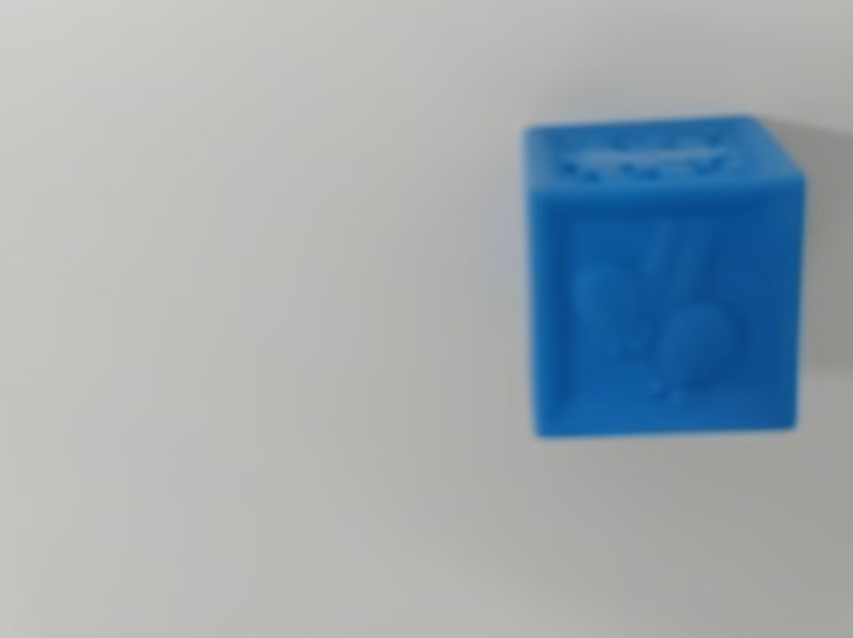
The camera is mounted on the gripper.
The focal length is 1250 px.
How wide does the hand have to open to take the blue cube at pixel (664,222)? -> Roughly 0.054 m.
From the camera, how far is the blue cube at pixel (664,222)? -> Roughly 0.249 m.
